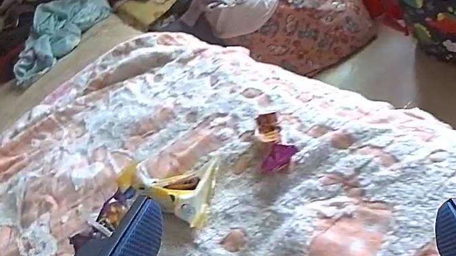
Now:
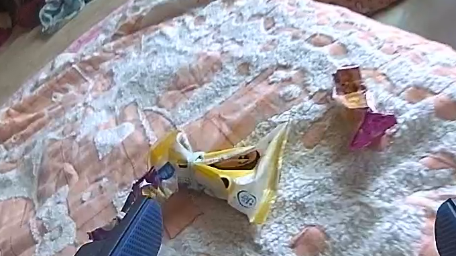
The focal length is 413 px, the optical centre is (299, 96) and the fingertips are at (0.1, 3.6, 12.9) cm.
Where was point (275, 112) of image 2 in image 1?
[213, 149]
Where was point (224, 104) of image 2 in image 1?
[175, 145]
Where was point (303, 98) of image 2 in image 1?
[234, 138]
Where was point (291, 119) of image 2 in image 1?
[224, 153]
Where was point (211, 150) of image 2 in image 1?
[164, 177]
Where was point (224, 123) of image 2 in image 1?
[175, 158]
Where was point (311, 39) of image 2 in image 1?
[244, 92]
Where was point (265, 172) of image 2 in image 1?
[201, 191]
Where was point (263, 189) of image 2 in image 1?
[200, 203]
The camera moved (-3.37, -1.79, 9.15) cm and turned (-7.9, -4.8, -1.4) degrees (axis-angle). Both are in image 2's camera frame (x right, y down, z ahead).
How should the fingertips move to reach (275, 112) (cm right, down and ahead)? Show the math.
Match in image 1: (213, 149)
Lens distortion: too large to triangulate
Depth by eye ≈ 31.7 cm
Right of the camera = (x - centre x) × depth / focal length = (275 - 299) × 31.7 / 413 = -1.8 cm
Down from the camera = (y - centre y) × depth / focal length = (112 - 96) × 31.7 / 413 = 1.2 cm
From the fingertips = (right, down, depth) - fingertips = (-1.8, 1.2, 31.7) - (0.1, 3.6, 12.9) = (-1.9, -2.4, 18.8) cm
Between the fingers? no
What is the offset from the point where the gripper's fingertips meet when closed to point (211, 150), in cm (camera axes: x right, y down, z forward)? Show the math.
Match in image 1: (164, 177)
Lens distortion: too large to triangulate
Depth by eye ≈ 31.2 cm
Right of the camera ≈ -6.8 cm
Down from the camera ≈ 4.2 cm
From the fingertips = (right, down, depth) - fingertips = (-6.8, 4.2, 31.2) - (0.1, 3.6, 12.9) = (-6.9, 0.6, 18.3) cm
Between the fingers? no
